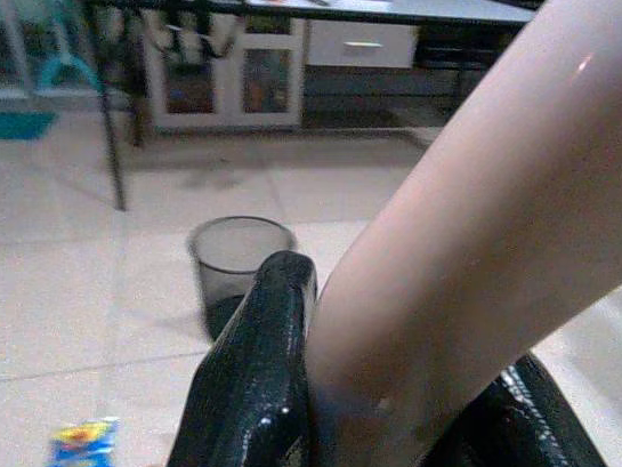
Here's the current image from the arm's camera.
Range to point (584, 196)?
Maybe 64 mm.
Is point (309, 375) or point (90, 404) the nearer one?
It's point (309, 375).
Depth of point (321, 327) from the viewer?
It's about 62 mm away.
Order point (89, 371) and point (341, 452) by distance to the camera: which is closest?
Point (341, 452), I think.
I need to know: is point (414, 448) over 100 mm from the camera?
No.
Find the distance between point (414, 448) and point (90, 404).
1002 mm or so.
